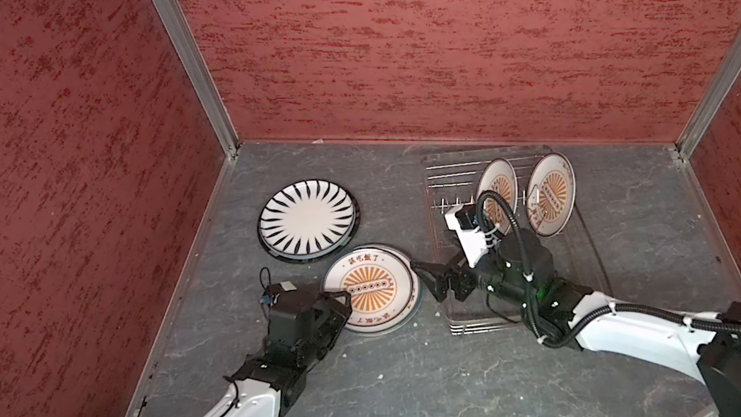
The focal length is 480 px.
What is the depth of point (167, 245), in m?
1.007
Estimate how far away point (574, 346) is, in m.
0.636
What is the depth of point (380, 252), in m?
0.999
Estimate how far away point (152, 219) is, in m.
0.947
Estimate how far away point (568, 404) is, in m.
0.836
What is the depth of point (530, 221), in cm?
107.4
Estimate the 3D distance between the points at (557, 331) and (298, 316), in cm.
36.2
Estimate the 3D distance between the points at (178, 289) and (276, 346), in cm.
48.2
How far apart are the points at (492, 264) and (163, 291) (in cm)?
70.6
